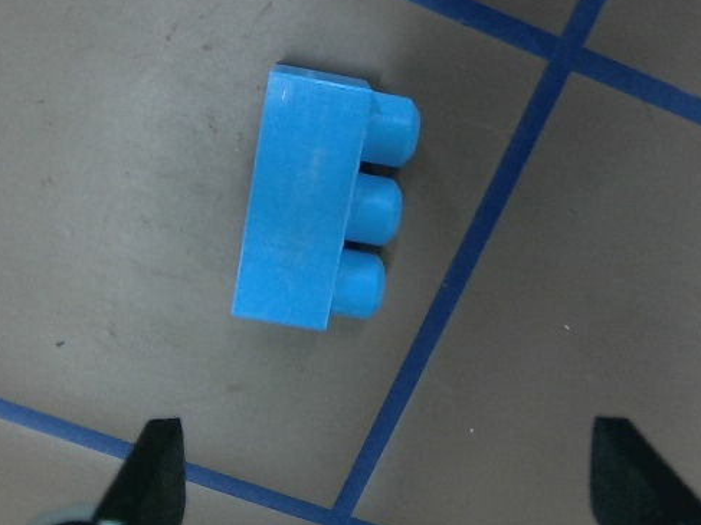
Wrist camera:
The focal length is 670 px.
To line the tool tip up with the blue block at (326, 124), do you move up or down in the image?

Up.

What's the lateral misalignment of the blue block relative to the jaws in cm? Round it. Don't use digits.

Left by two centimetres.

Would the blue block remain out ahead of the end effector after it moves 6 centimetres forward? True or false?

True.

